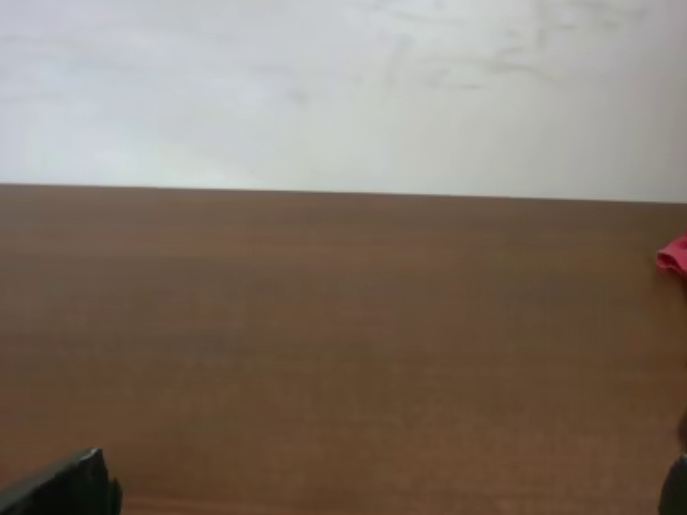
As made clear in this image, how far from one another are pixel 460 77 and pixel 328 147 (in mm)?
147

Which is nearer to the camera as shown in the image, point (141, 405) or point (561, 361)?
point (141, 405)

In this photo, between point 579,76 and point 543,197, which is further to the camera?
point 543,197

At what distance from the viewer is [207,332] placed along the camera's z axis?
41.2cm

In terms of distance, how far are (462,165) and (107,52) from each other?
35.9 cm

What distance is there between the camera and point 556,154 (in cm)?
59.2

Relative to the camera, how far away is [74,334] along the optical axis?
0.41 m

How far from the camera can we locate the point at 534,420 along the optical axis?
1.093 feet

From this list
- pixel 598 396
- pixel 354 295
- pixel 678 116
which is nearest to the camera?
pixel 598 396

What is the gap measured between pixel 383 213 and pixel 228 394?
276 millimetres

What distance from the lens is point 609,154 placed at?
588mm

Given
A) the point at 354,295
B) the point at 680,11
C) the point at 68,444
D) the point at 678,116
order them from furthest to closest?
1. the point at 678,116
2. the point at 680,11
3. the point at 354,295
4. the point at 68,444

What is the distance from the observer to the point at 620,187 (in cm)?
60.3

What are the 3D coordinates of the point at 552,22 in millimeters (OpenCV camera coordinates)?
(192, -215, 532)

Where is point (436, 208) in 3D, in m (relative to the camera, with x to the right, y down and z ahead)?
(0.095, -0.049, 0.592)

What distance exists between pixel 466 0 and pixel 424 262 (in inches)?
9.56

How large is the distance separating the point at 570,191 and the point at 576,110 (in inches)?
3.37

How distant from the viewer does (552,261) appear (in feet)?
1.63

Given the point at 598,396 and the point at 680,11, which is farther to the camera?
the point at 680,11

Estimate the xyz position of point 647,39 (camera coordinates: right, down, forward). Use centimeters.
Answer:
(28.3, -20.3, 53.2)

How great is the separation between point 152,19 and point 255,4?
0.316 ft

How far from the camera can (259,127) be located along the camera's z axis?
60.1cm

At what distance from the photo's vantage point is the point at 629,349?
0.39 m
